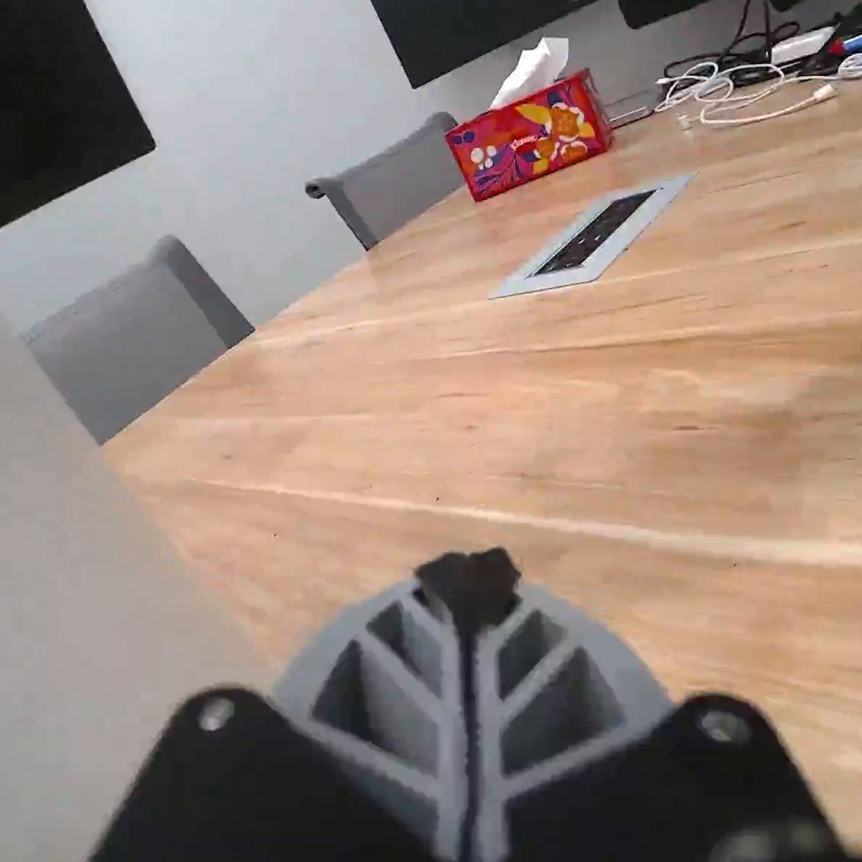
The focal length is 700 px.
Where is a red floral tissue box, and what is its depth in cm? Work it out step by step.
Pixel: (556, 127)
Endpoints: (460, 168), (598, 108)
Size in pixels = √((598 − 460)² + (168 − 108)²) = 150 px
Real size ≈ 23.1 cm
Depth = focal length × real size / size in pixels = 700 × 23.1 / 150 = 107.8 cm
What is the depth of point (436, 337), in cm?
62.7
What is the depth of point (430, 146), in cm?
144.0
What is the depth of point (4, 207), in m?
0.325
